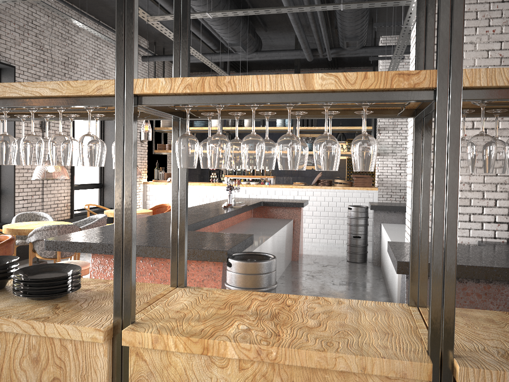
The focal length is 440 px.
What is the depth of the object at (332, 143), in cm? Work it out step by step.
Edge pixels: (330, 110), (330, 170)
Actual size ≈ 27.3 cm
Size in pixels = 170 - 110 = 60 px
Depth = focal length · actual size / size in pixels = 440 · 27.3 / 60 = 200.2 cm
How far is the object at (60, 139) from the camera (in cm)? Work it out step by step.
Edge pixels: (57, 108), (61, 165)
Actual size ≈ 25.7 cm
Size in pixels = √((61 - 57)² + (165 - 108)²) = 57 px
Depth = focal length · actual size / size in pixels = 440 · 25.7 / 57 = 198.4 cm
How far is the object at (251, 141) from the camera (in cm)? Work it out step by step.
Edge pixels: (255, 104), (251, 170)
Actual size ≈ 26.9 cm
Size in pixels = √((255 - 251)² + (170 - 104)²) = 66 px
Depth = focal length · actual size / size in pixels = 440 · 26.9 / 66 = 179.3 cm
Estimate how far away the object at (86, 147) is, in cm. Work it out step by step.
Edge pixels: (89, 107), (89, 166)
Actual size ≈ 26.3 cm
Size in pixels = 166 - 107 = 59 px
Depth = focal length · actual size / size in pixels = 440 · 26.3 / 59 = 196.1 cm
